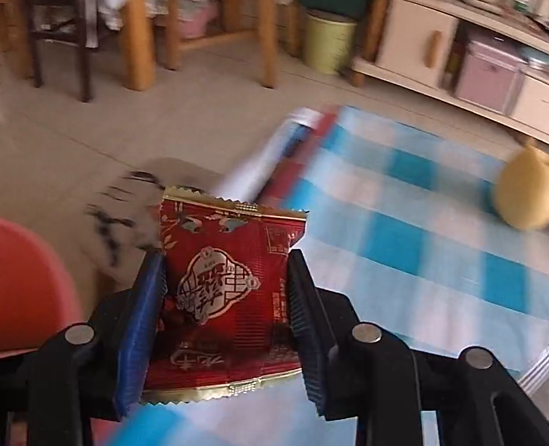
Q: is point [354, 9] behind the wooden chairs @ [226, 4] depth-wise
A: Nope.
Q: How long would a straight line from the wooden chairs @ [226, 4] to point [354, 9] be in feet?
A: 2.4
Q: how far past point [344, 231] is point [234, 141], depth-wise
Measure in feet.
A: 2.7
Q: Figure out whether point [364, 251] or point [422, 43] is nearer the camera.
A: point [364, 251]
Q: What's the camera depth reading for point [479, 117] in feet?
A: 4.6
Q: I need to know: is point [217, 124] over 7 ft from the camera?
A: Nope.
